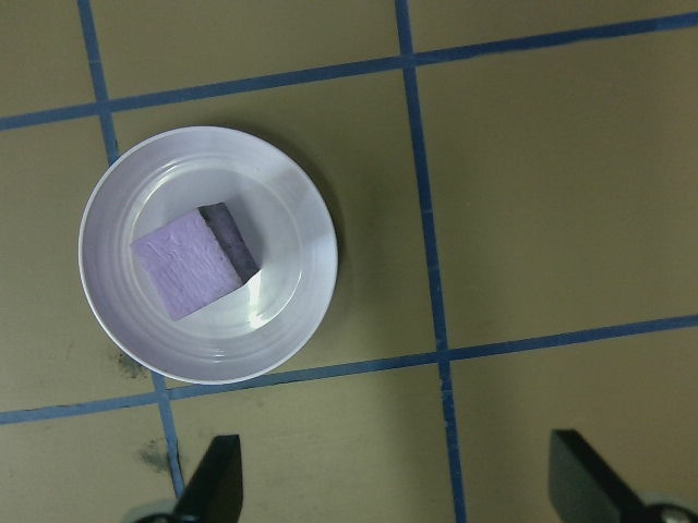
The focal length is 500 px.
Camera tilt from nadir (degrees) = 8°
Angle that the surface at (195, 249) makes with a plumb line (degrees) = 87°
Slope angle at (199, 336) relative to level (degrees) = 13°
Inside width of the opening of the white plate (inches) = 7.1 inches
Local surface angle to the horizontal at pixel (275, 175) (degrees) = 31°
